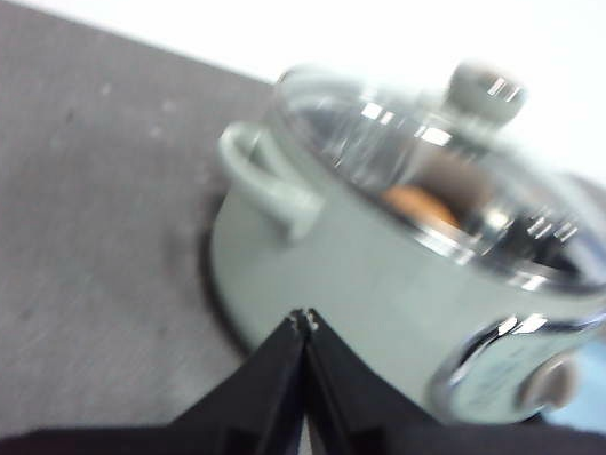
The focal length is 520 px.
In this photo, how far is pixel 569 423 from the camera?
38.3cm

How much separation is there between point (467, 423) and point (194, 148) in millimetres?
372

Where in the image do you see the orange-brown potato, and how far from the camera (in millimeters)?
(422, 201), 354 millimeters

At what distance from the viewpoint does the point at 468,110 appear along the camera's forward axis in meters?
0.302

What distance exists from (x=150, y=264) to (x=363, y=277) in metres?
0.172

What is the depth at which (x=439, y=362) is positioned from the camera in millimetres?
257

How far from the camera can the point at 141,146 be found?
1.605 feet

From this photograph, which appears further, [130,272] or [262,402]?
[130,272]

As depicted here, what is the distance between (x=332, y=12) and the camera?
764mm

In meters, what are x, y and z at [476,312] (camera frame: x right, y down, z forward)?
(0.081, 0.040, 0.243)

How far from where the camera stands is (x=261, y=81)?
2.644ft

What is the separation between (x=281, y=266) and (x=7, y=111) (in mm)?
324

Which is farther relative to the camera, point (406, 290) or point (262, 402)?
point (406, 290)

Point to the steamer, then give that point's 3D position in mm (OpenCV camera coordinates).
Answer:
[388,278], at (40, 24, 245)

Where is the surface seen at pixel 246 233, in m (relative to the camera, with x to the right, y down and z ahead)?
(-0.032, 0.004, 0.297)

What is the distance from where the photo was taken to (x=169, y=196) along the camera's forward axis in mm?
439

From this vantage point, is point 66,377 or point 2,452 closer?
point 2,452

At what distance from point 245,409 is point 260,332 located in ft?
0.701

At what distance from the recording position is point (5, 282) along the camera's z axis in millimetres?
297
